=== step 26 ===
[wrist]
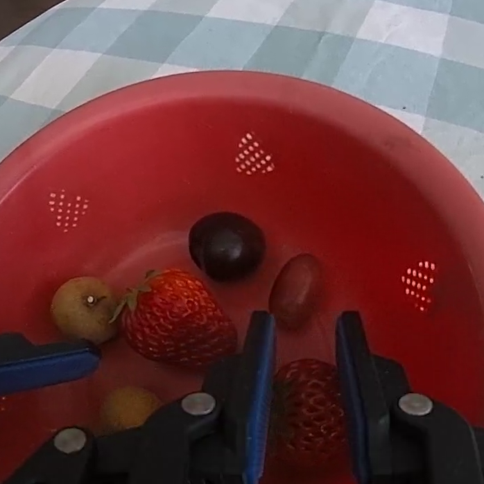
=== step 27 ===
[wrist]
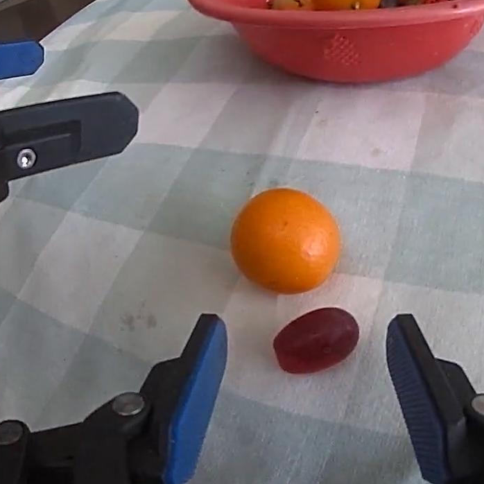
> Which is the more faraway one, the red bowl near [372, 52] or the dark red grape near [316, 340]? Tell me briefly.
The red bowl, I'd say.
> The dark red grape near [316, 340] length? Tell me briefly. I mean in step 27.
It comes to about 27mm.
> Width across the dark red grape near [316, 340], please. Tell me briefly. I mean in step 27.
19mm, roughly.
